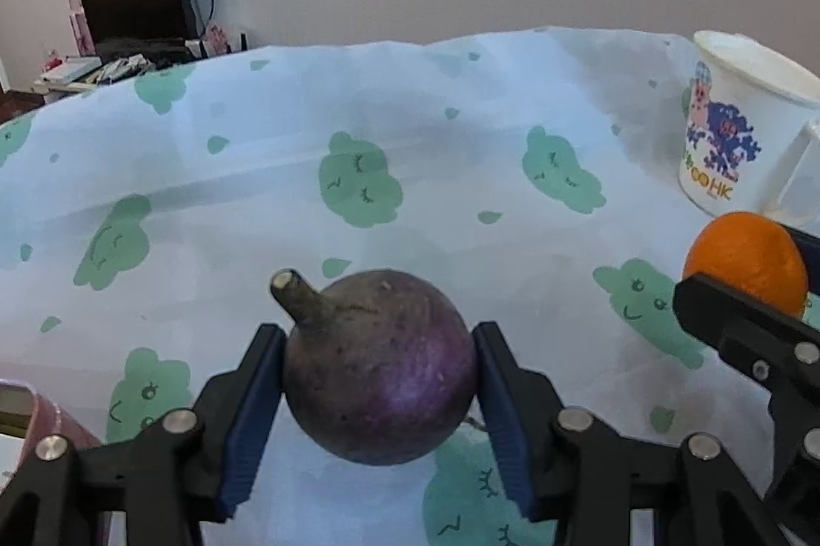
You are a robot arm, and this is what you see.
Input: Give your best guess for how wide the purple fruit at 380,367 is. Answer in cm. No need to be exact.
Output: Around 5 centimetres
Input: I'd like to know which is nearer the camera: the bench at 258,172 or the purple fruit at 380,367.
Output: The purple fruit
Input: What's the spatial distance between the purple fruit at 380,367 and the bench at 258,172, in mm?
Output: Around 186 millimetres
